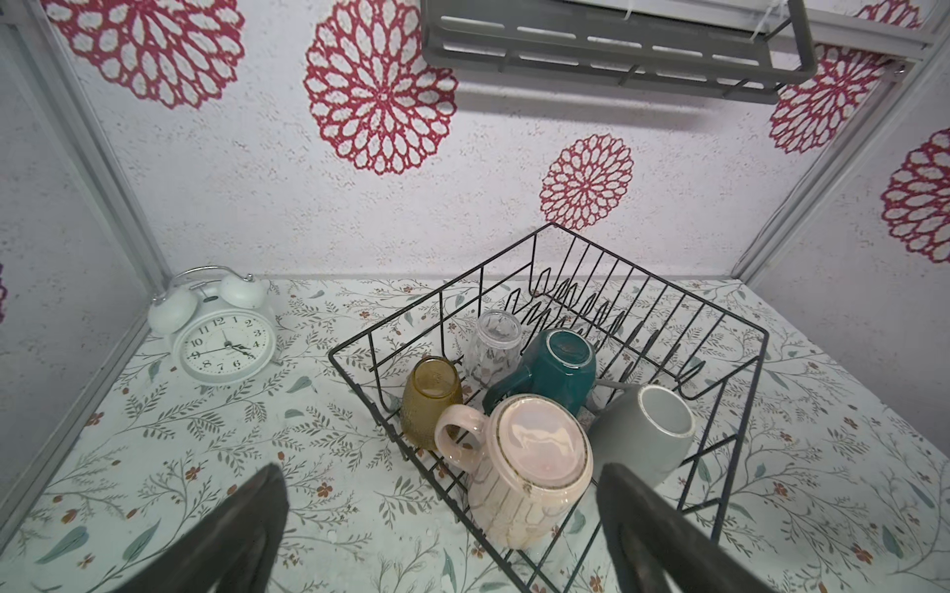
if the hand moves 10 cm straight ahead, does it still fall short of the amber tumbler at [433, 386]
Yep.
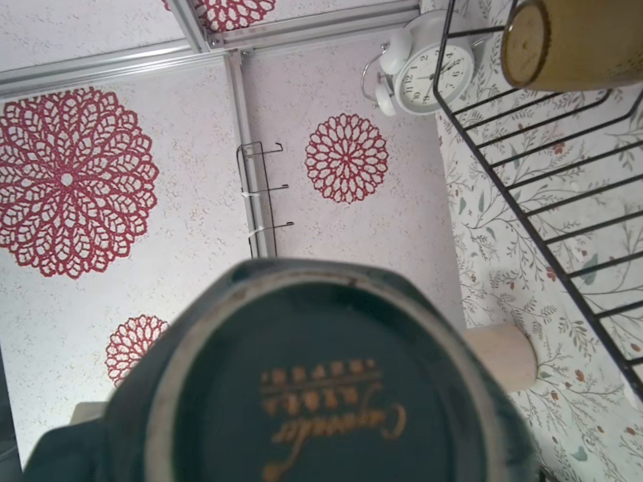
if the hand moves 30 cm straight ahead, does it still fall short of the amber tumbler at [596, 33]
Nope.
